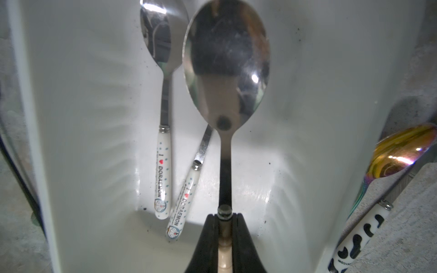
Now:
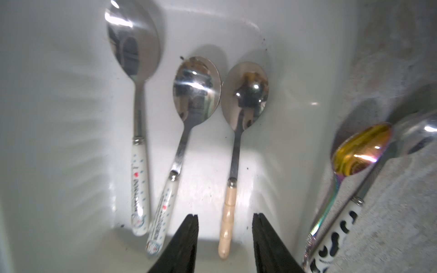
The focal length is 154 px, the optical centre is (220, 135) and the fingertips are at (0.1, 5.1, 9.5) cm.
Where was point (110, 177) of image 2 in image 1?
[136, 162]
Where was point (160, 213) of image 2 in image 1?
[182, 200]
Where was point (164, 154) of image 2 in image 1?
[188, 143]
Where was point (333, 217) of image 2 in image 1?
[356, 219]
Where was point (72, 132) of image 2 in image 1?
[103, 117]
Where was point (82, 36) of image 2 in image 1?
[116, 23]
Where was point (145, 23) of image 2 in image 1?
[177, 10]
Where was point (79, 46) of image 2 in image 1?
[113, 33]
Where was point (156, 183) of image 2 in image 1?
[178, 171]
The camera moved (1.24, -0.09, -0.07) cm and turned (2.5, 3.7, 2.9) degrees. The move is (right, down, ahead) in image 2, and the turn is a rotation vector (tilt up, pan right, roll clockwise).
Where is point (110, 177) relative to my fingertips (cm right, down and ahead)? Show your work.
In image 1: (136, 162)
Lens distortion: small
With the camera's turn undone = (136, 162) rotated by (-2.5, -3.7, -2.9) degrees = (123, 175)
Parallax in x = 123 − 110 = 13 px
Pixels from centre = 123 − 220 = -97 px
Depth = (focal length × move right − pixels from centre × move ahead) / parallax = (154 × 1.24 − (-97) × (-0.07)) / 13 = (190.96 − 6.79) / 13 = 184.17 / 13 = 14.2 cm
Right of the camera ≈ -10.2 cm
Down from the camera ≈ 3.7 cm
From the fingertips = (right, down, depth) − fingertips = (-10.2, 3.7, 14.2) − (0.1, 5.1, 9.5) = (-10.3, -1.4, 4.7) cm
Between the fingers? no
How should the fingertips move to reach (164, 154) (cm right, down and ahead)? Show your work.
In image 1: (188, 143)
Lens distortion: small
With the camera's turn undone = (188, 143) rotated by (-2.5, -3.7, -2.9) degrees = (178, 152)
Parallax in x = 178 − 164 = 14 px
Pixels from centre = 178 − 220 = -42 px
Depth = (focal length × move right − pixels from centre × move ahead) / parallax = (154 × 1.24 − (-42) × (-0.07)) / 14 = (190.96 − 2.94) / 14 = 188.02 / 14 = 13.4 cm
Right of the camera = (x − centre x) × depth / focal length = (164 − 220) × 13.4 / 154 = -4.9 cm
Down from the camera = (y − centre y) × depth / focal length = (154 − 135) × 13.4 / 154 = 1.7 cm
From the fingertips = (right, down, depth) − fingertips = (-4.9, 1.7, 13.4) − (0.1, 5.1, 9.5) = (-5.0, -3.4, 3.9) cm
Between the fingers? no
